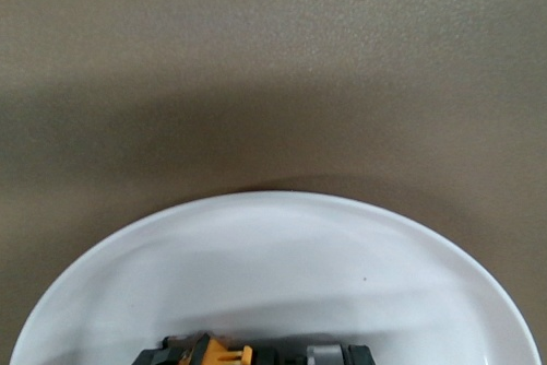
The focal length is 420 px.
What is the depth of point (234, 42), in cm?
12.4
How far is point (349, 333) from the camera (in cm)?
15.3
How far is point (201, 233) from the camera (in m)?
0.14
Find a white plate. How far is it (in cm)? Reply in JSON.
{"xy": [269, 262], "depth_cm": 14.3}
